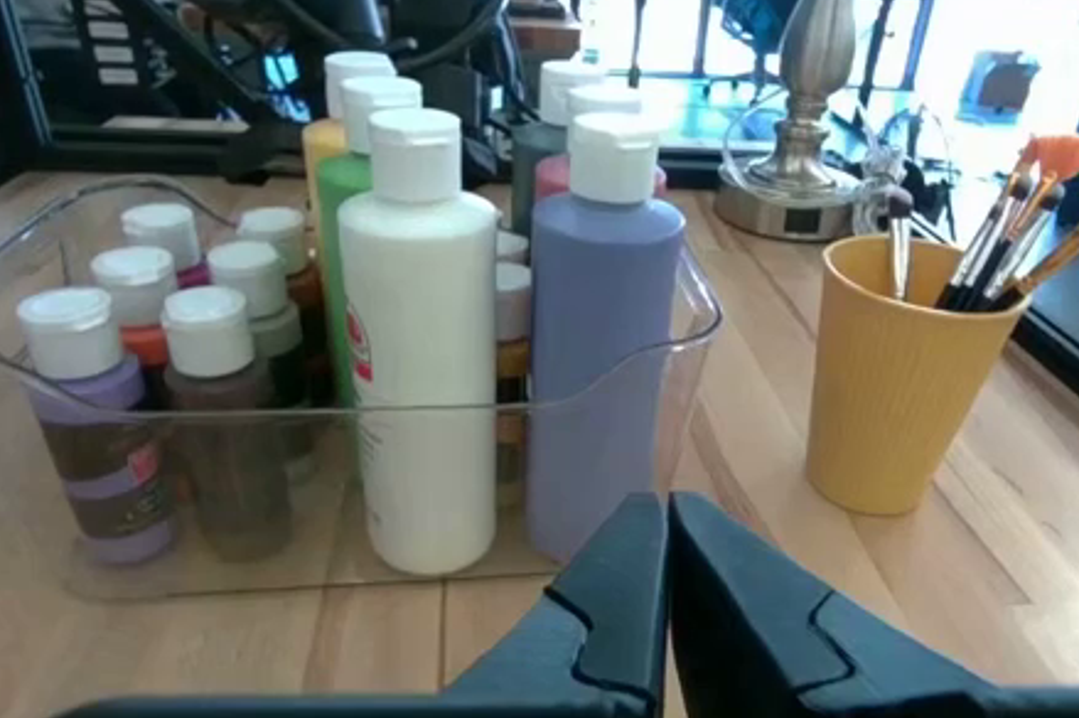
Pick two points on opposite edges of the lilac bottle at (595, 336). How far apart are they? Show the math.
Real span ≈ 4.3 cm
Opposite edges: (532, 332), (662, 342)
Span in pixels = sqrt((662 - 532)^2 + (342 - 332)^2) = 130 px
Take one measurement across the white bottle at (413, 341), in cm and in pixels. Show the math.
Real span ≈ 4.5 cm
Opposite edges: (350, 341), (492, 341)
Span in pixels = 492 - 350 = 142 px
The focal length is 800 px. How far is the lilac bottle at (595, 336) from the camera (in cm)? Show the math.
Distance from the camera = focal length * real span / span in pixels = 800 * 4.3 / 130 = 26.5 cm
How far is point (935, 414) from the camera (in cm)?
31.6
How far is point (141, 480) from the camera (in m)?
0.252
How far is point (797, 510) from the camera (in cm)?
35.7
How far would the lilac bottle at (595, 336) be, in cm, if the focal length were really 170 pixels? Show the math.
Distance from the camera = focal length * real span / span in pixels = 170 * 4.3 / 130 = 5.6 cm
